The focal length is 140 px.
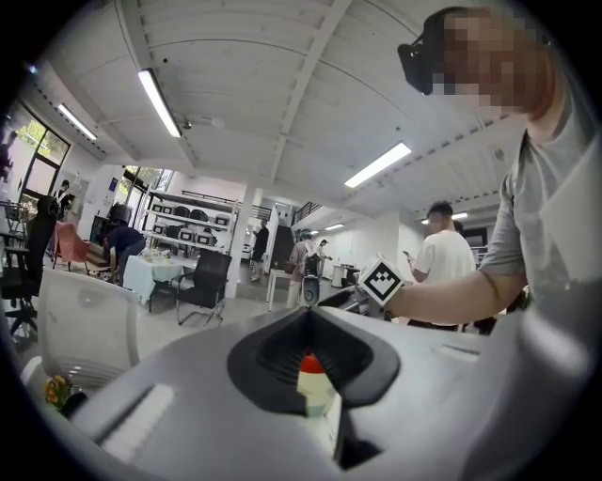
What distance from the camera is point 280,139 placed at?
1.794 metres

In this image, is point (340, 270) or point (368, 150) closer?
point (368, 150)

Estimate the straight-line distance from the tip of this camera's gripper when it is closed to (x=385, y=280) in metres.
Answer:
0.182

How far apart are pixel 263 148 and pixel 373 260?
275.7cm

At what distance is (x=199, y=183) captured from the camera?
6.215m

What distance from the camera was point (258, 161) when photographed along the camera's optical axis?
2646 millimetres

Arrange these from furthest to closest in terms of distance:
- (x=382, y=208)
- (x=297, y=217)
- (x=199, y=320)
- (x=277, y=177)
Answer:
(x=297, y=217)
(x=382, y=208)
(x=277, y=177)
(x=199, y=320)

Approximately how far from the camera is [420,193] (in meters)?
2.622

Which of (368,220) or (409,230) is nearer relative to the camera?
(409,230)

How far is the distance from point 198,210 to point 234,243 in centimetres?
101.0

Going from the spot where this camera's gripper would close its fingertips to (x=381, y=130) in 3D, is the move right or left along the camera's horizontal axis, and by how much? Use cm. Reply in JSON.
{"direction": "right", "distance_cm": 101.6}

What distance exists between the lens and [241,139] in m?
2.041

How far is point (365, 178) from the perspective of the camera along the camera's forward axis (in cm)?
201.3

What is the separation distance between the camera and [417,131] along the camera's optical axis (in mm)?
1281

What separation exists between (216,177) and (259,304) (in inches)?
120.24

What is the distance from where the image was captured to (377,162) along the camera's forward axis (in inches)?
63.13

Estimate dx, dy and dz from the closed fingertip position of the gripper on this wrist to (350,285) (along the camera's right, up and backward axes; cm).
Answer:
(49.7, -46.1, -137.6)

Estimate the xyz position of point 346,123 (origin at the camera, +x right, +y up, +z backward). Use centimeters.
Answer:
(55.6, 153.3, -153.3)

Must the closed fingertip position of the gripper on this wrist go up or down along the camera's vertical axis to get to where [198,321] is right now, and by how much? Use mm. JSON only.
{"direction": "down", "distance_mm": 1091}

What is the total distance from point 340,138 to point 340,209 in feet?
7.225

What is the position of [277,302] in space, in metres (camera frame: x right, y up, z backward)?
(-0.653, -1.501, -3.152)

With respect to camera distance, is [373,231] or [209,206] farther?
[373,231]

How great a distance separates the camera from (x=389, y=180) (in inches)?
91.82

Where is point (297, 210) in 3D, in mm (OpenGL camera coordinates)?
(-274, 1106, -5531)

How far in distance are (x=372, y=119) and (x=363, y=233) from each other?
3.599 metres

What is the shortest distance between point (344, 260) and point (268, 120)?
439.0 cm

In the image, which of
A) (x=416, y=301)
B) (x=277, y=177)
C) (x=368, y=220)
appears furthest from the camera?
(x=368, y=220)
